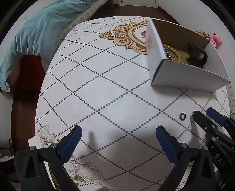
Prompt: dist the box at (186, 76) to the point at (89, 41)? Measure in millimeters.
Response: It comes to 241 millimeters.

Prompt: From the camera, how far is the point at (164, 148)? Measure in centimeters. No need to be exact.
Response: Roughly 8 centimeters.

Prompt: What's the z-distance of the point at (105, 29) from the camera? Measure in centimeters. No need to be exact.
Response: That's 21 centimeters.

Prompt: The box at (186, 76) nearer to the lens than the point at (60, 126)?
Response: yes

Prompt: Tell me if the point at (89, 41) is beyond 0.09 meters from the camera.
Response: yes

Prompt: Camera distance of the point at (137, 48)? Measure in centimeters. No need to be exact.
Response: The depth is 18 centimeters.

